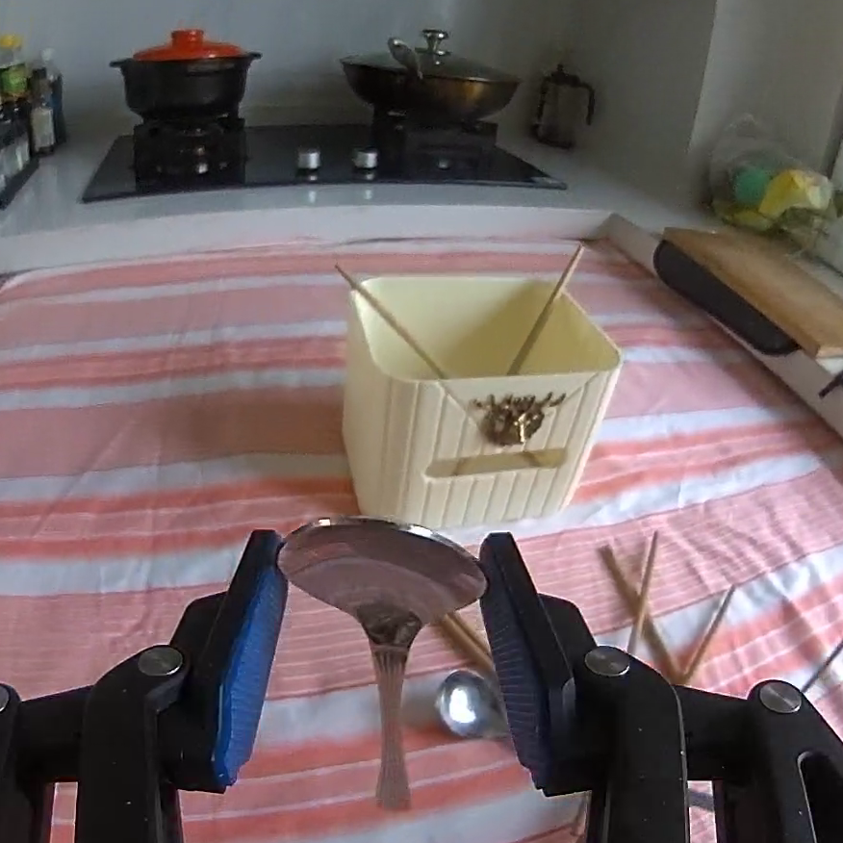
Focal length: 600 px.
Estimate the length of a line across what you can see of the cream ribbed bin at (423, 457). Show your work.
Real size ~ 18.1 cm
Edges: (478, 524), (485, 278)
Size in pixels = sqrt((485 - 478)**2 + (524 - 278)**2) = 246 px
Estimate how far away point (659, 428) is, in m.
0.502
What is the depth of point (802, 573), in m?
0.369
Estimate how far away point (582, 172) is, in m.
1.045
